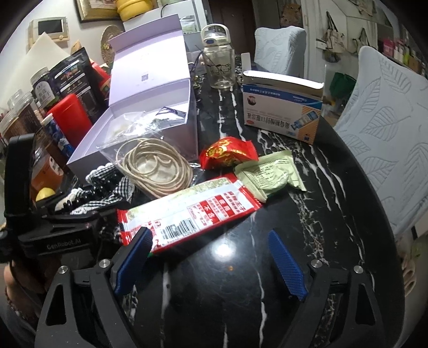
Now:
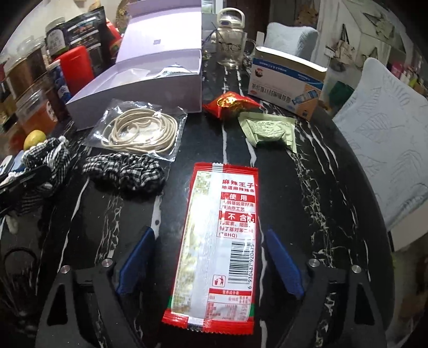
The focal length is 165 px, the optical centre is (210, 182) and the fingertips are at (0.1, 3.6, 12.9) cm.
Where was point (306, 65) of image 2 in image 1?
[300, 84]
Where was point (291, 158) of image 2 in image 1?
[293, 201]
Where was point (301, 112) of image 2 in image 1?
[302, 137]
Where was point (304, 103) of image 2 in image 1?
[305, 126]
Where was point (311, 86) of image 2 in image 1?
[309, 107]
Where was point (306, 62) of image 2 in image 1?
[299, 80]
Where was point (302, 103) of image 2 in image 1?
[302, 128]
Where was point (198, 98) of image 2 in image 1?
[193, 147]
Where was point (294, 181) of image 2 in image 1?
[296, 229]
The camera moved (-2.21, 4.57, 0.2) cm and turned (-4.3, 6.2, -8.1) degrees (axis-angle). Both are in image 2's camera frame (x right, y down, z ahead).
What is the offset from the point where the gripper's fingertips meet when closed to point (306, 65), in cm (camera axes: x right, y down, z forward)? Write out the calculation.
In image 1: (300, 84)
Lens distortion: too large to triangulate
Estimated depth ≈ 15.8 cm
Right of the camera ≈ 13.4 cm
Down from the camera ≈ -16.3 cm
Offset = (right, down, depth) - fingertips = (13.4, -16.3, 15.8) - (0.1, 3.6, 12.9) = (13.3, -19.9, 2.9) cm
Would the fingertips close on that exact spot? no
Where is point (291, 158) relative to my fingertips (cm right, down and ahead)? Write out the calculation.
In image 1: (293, 201)
Lens distortion: too large to triangulate
Estimated depth ≈ 16.8 cm
Right of the camera ≈ 9.0 cm
Down from the camera ≈ -2.7 cm
Offset = (right, down, depth) - fingertips = (9.0, -2.7, 16.8) - (0.1, 3.6, 12.9) = (8.9, -6.3, 3.9) cm
Would the fingertips close on that exact spot? no
